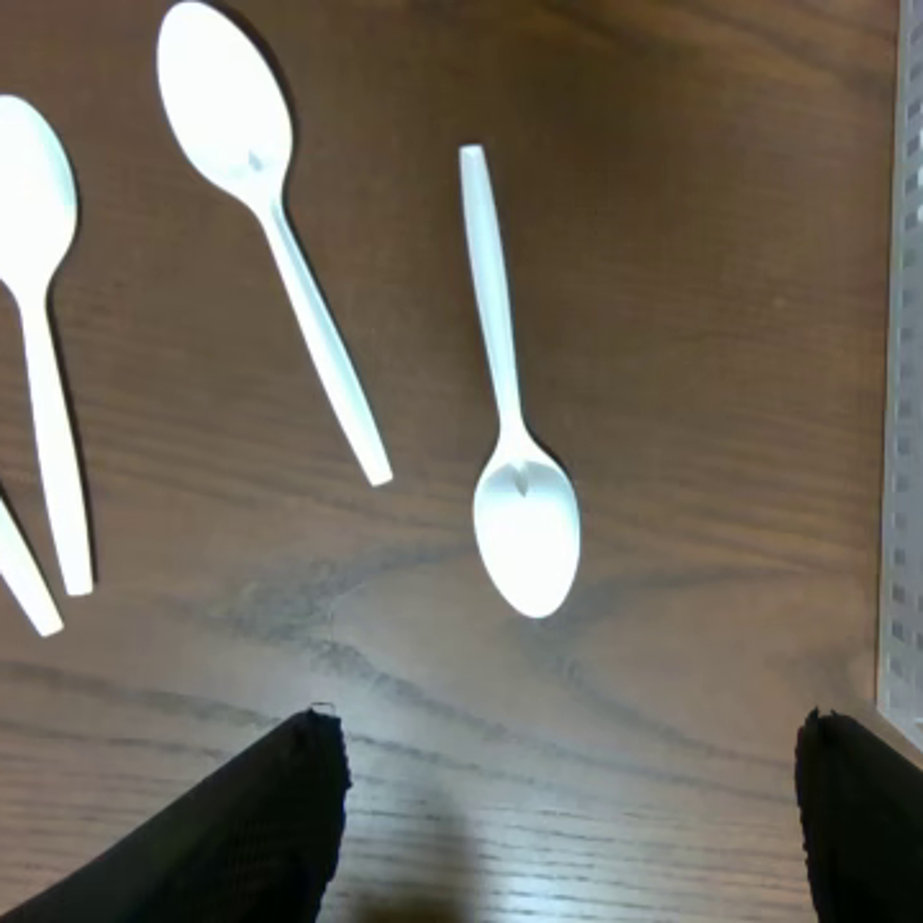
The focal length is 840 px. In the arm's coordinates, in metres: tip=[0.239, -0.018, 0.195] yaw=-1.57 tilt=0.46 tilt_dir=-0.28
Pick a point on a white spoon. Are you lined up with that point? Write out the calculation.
White spoon: pixel (524, 508)
Going straight down, the gripper lands at: (482, 548)
Offset right in the picture: about 0.015 m
Offset up in the picture: about 0.014 m
Picture right, in the arm's axes = (cos(yaw), sin(yaw)) = (cos(-1.57), sin(-1.57)) = (0.001, -1.000)
Picture up, in the arm's axes = (-sin(yaw), cos(yaw)) = (1.000, 0.001)
Move = offset right * picture right + offset up * picture up = 0.015 * (0.001, -1.000) + 0.014 * (1.000, 0.001) = (0.014, -0.015) m
Goal = tip + move = (0.239, -0.018) + (0.014, -0.015) = (0.253, -0.033) m
Distance to move = sqrt(0.014^2 + (-0.015)^2) = 0.021 m
Lined up (within 0.02 m)? 0.021 >= 0.02, so no
